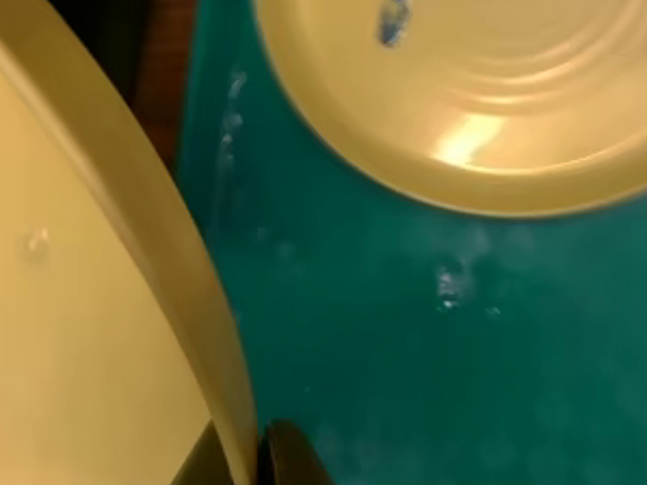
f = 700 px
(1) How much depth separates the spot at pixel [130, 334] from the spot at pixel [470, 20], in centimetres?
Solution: 16.9
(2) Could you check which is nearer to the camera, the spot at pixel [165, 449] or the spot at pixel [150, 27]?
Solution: spot at pixel [165, 449]
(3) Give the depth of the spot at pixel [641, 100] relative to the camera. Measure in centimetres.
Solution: 24.9
